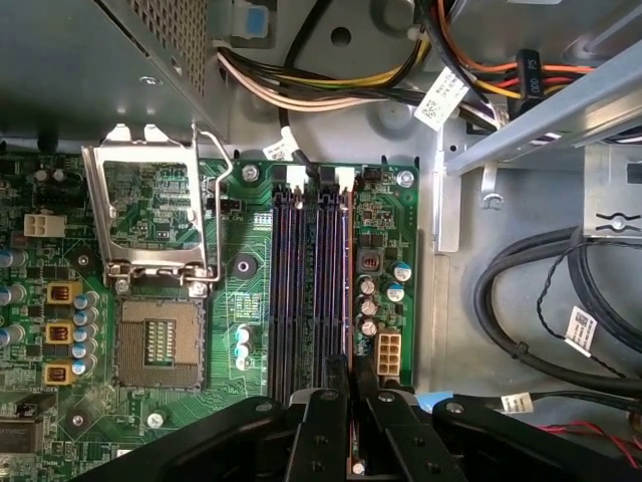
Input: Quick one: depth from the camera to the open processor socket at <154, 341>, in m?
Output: 0.184
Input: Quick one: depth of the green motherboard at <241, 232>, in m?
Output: 0.185
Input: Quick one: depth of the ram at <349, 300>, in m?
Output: 0.176
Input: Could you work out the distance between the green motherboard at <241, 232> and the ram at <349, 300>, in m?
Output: 0.059
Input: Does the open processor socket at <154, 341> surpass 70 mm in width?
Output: nope
